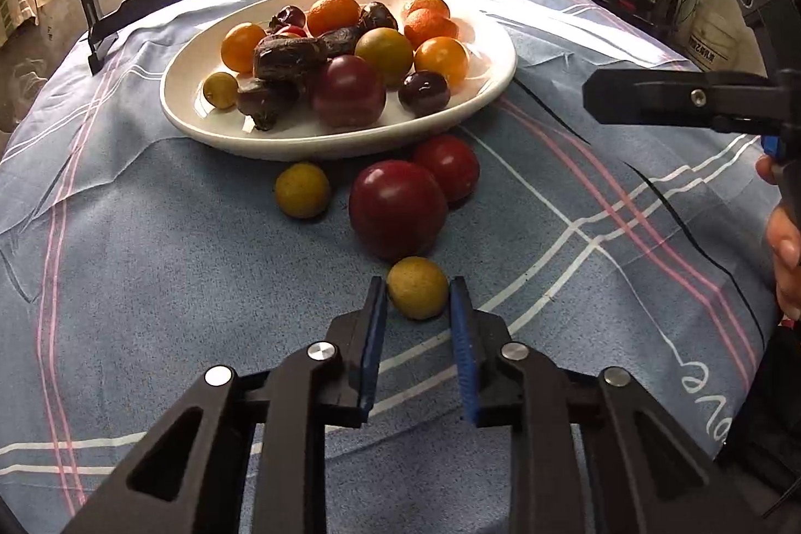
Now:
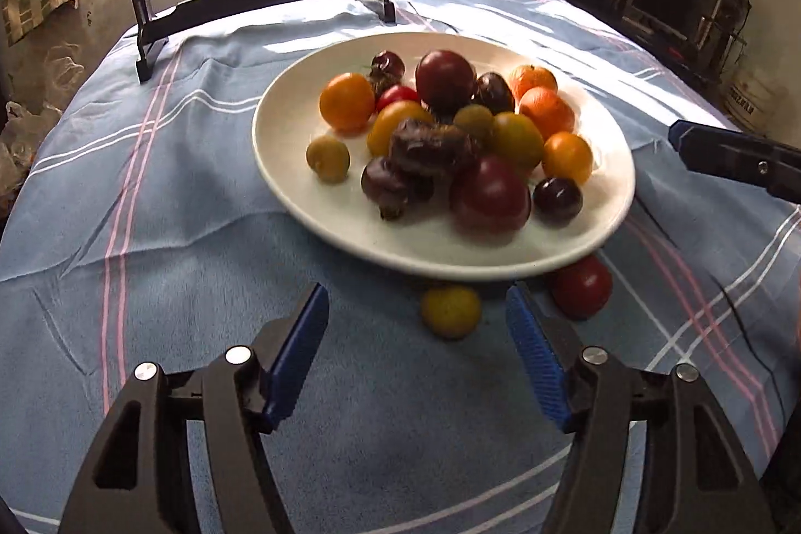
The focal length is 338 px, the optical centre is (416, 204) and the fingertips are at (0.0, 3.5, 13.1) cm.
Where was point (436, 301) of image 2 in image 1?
[281, 178]
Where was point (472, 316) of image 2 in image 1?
[315, 190]
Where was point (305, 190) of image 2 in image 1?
[203, 118]
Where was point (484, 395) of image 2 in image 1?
[333, 274]
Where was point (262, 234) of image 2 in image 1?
[161, 155]
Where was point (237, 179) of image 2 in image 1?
[150, 120]
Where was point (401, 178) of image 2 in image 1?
[265, 87]
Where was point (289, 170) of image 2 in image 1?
[195, 106]
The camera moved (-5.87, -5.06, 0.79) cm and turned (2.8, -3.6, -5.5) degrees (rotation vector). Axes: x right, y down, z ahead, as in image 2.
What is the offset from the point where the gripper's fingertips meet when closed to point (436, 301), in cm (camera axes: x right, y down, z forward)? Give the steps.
Same point in image 1: (281, 178)
Lens distortion: small
With the camera's turn undone = (281, 178) rotated by (-2.8, 3.6, 5.5) degrees = (308, 183)
Parallax in x = 308 - 436 = -128 px
Pixels from centre = 308 - 416 = -108 px
Depth = (focal length * move right - pixels from centre * move ahead) / parallax = (338 * (-5.87) - (-108) * 0.79) / (-128) = (-1984.06 - (-85.32)) / (-128) = -1898.74 / (-128) = 14.8 cm
Right of the camera = (x - centre x) * depth / focal length = (436 - 416) * 14.8 / 338 = 0.9 cm
Down from the camera = (y - centre y) * depth / focal length = (301 - 204) * 14.8 / 338 = 4.2 cm
From the fingertips = (right, down, depth) - fingertips = (0.9, 4.2, 14.8) - (0.0, 3.5, 13.1) = (0.9, 0.7, 1.7) cm
Would the fingertips close on that exact spot? maybe
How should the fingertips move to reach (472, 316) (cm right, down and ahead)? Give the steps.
Same point in image 1: (315, 190)
Lens distortion: small
With the camera's turn undone = (315, 190) rotated by (-2.8, 3.6, 5.5) degrees = (339, 198)
Parallax in x = 339 - 472 = -133 px
Pixels from centre = 339 - 416 = -77 px
Depth = (focal length * move right - pixels from centre * move ahead) / parallax = (338 * (-5.87) - (-77) * 0.79) / (-133) = (-1984.06 - (-60.83)) / (-133) = -1923.23 / (-133) = 14.5 cm
Right of the camera ~ 2.5 cm
Down from the camera ~ 5.0 cm
From the fingertips = (right, down, depth) - fingertips = (2.5, 5.0, 14.5) - (0.0, 3.5, 13.1) = (2.5, 1.5, 1.4) cm
Would the fingertips close on that exact spot? maybe
